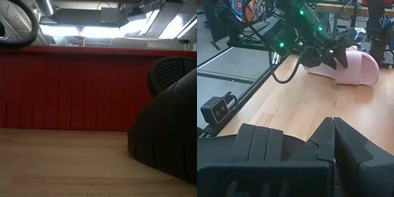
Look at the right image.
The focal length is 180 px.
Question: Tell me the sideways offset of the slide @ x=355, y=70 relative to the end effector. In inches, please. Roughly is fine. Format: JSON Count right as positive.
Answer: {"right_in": 4}

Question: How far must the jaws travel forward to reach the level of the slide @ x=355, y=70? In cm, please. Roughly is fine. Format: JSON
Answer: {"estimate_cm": 42}

